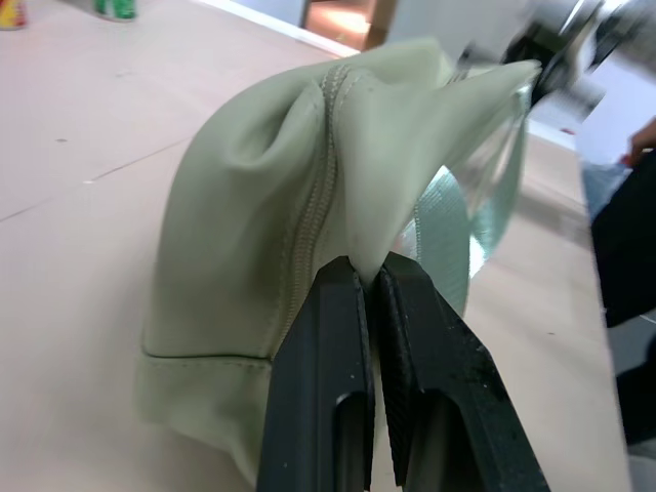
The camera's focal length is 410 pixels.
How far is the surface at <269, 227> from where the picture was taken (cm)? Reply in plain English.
The surface at <269, 227> sits 10.5cm from the camera.
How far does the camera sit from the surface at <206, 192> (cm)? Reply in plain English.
Measured from the camera, the surface at <206, 192> is 9.7cm away.
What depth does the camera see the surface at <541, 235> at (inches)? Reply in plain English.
Seen from the camera, the surface at <541, 235> lies at a depth of 15.8in.
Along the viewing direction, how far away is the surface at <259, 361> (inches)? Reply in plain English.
Seen from the camera, the surface at <259, 361> lies at a depth of 4.8in.
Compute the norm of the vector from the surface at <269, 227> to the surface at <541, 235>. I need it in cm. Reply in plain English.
The distance of the surface at <269, 227> from the surface at <541, 235> is about 37.1cm.
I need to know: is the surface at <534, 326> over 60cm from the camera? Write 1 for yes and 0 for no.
0
